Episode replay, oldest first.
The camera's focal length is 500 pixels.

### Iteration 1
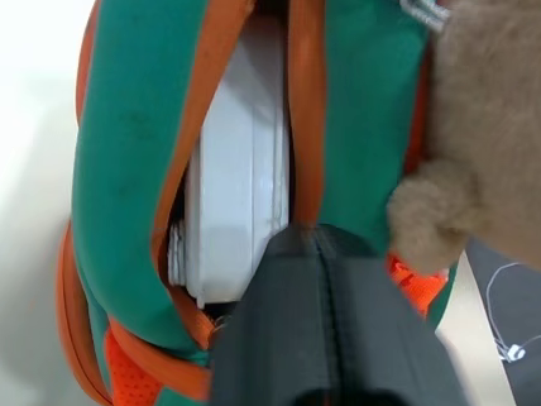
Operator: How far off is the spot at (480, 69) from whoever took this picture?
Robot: Approximately 10.1 cm.
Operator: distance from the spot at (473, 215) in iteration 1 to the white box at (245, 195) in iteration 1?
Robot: Approximately 5.0 cm.

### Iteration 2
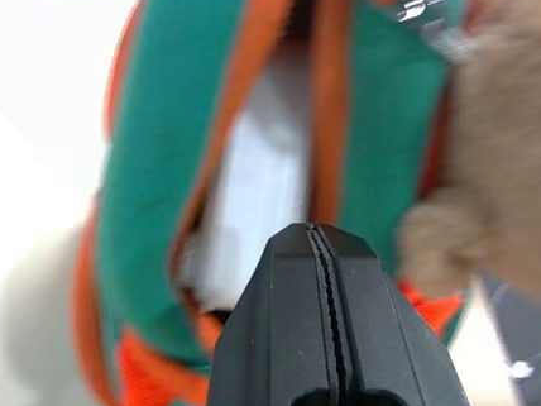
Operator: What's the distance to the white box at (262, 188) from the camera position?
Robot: Approximately 11.7 cm.
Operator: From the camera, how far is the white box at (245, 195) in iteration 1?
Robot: Approximately 10.1 cm.
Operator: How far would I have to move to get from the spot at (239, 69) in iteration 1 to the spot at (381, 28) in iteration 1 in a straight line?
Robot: Approximately 2.8 cm.
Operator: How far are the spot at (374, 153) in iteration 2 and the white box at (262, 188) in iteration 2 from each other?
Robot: Approximately 2.8 cm.
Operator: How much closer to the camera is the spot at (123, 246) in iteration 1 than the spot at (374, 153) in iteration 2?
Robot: 2.1 cm.
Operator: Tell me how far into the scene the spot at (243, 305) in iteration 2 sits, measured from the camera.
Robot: Approximately 7.2 cm.
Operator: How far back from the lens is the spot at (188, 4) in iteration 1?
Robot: Approximately 8.5 cm.
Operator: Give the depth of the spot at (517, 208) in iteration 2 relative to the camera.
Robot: Approximately 11.9 cm.
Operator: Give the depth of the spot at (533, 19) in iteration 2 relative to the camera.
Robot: Approximately 11.2 cm.
